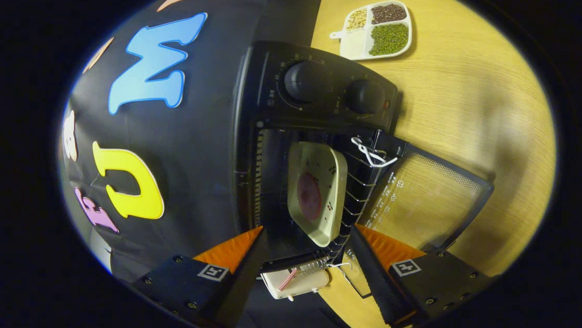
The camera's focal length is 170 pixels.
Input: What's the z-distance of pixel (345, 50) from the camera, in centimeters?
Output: Roughly 22.2 centimeters
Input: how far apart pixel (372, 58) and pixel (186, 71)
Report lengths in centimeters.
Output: Roughly 42.7 centimeters
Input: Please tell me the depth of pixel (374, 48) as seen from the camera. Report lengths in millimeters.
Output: Roughly 167 millimeters
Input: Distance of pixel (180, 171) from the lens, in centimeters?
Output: Roughly 44.8 centimeters
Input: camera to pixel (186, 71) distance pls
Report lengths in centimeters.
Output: Roughly 30.5 centimeters
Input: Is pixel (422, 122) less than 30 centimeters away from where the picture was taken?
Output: Yes
